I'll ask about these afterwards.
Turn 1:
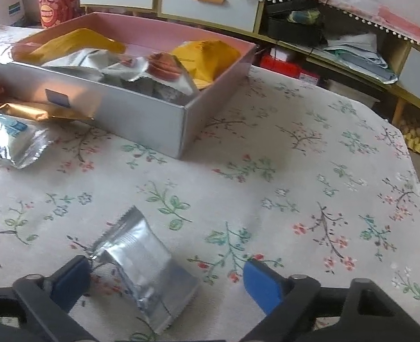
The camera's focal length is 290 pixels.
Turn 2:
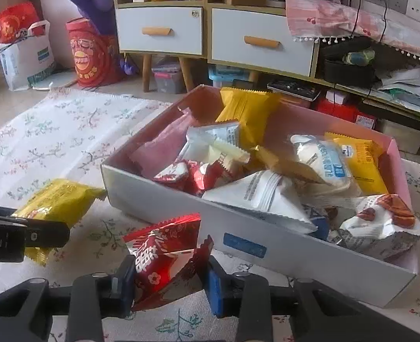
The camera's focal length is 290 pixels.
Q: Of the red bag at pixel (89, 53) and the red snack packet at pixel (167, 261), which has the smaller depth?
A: The red snack packet.
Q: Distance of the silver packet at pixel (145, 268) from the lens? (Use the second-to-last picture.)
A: 12.1 centimetres.
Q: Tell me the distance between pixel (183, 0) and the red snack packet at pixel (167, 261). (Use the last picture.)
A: 107.2 centimetres.
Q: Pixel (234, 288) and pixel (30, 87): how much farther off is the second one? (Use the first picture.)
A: 8.1 centimetres.
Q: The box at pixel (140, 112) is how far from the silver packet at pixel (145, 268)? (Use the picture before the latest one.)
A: 12.4 centimetres.
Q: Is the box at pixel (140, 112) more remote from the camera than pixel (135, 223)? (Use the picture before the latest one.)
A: Yes.
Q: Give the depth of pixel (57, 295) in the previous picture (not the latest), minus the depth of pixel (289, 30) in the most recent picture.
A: -77.9 centimetres.
